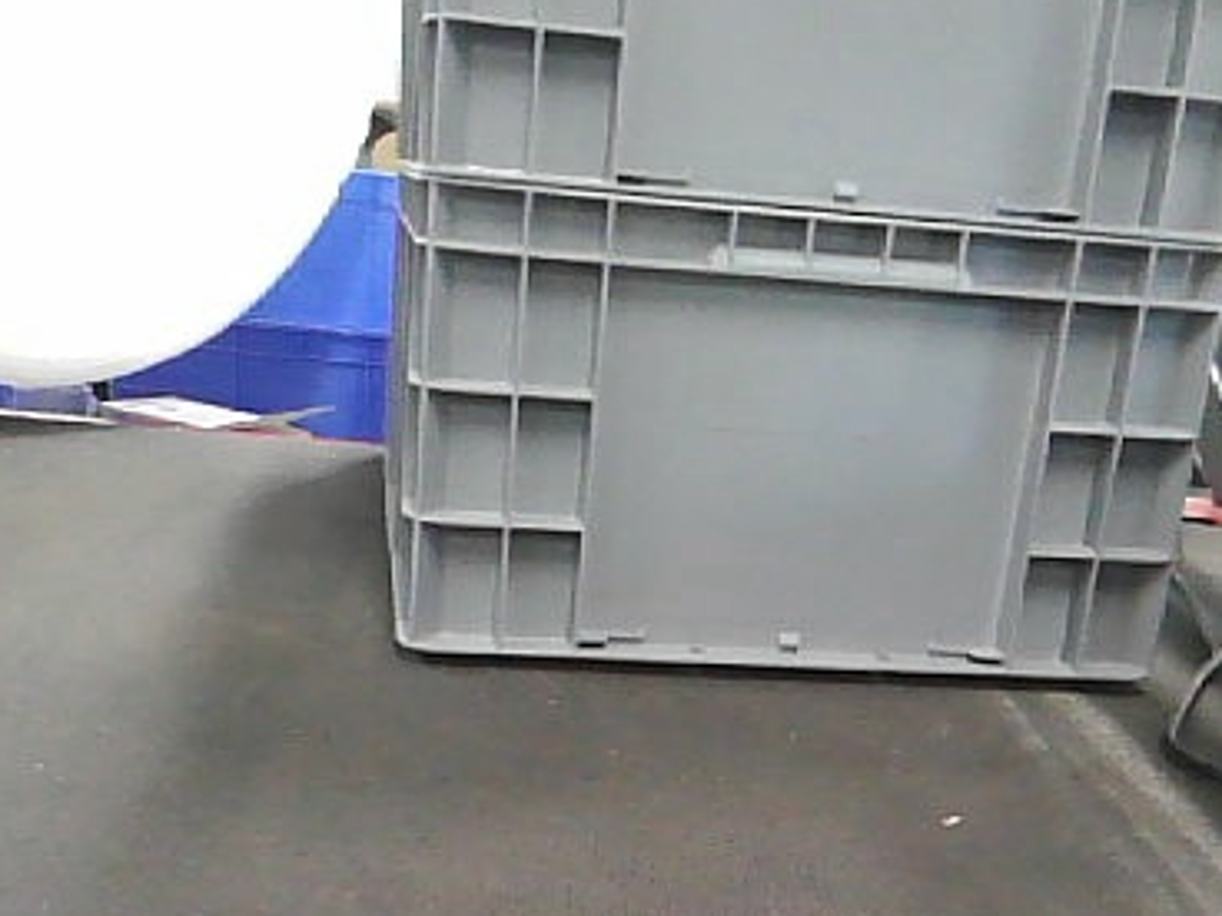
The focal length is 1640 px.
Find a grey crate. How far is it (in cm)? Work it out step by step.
Position in the image: (705, 433)
Edges: (404, 413), (1189, 469)
Size in the image = √((1189 − 404)² + (469 − 413)²) = 787 px
Physical size ≈ 40.2 cm
Distance = focal length × physical size / size in the image = 1640 × 40.2 / 787 = 83.8 cm
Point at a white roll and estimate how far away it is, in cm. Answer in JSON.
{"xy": [24, 157], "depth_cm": 120.4}
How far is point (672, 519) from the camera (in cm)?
83.4
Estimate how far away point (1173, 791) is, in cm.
74.7
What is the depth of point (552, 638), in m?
0.842
